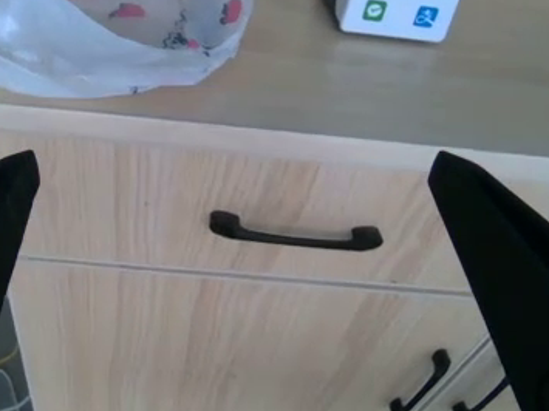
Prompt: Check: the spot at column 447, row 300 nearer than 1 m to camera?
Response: yes

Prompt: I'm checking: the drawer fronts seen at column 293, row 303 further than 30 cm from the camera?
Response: yes

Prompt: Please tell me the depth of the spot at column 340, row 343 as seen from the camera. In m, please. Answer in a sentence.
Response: From the viewpoint of this photo, the spot at column 340, row 343 is 0.497 m away.

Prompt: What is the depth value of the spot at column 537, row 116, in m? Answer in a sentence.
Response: From the lens, the spot at column 537, row 116 is about 0.402 m away.

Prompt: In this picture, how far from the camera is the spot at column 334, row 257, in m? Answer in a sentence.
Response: In camera coordinates, the spot at column 334, row 257 has a depth of 0.403 m.

